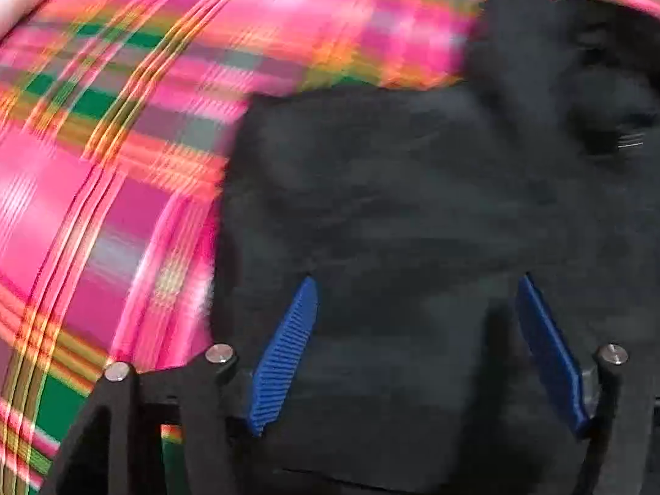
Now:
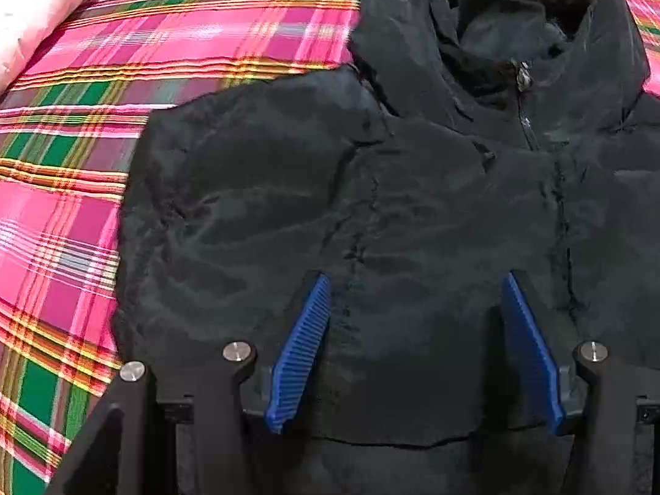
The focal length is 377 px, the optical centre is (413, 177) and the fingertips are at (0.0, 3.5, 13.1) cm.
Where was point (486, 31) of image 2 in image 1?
[593, 84]
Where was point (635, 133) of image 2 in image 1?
out of view
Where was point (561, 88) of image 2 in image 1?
[650, 158]
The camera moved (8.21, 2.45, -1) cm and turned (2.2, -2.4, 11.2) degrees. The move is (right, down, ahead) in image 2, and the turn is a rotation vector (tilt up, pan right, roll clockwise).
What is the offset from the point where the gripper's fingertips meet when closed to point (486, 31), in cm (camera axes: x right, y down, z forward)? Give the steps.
Match in image 1: (593, 84)
Lens distortion: too large to triangulate
Estimated depth ≈ 29.1 cm
Right of the camera ≈ 6.0 cm
Down from the camera ≈ -12.0 cm
Offset = (right, down, depth) - fingertips = (6.0, -12.0, 29.1) - (0.0, 3.5, 13.1) = (6.0, -15.5, 16.0) cm
Would closing now pinch that exact spot? no
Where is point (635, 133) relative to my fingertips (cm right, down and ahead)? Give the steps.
Match in image 1: out of view, so can't triangulate
Estimated depth ≈ 24.4 cm
Right of the camera ≈ 16.5 cm
Down from the camera ≈ -3.3 cm
Offset = (right, down, depth) - fingertips = (16.5, -3.3, 24.4) - (0.0, 3.5, 13.1) = (16.5, -6.8, 11.3) cm
Would closing now pinch that exact spot? no
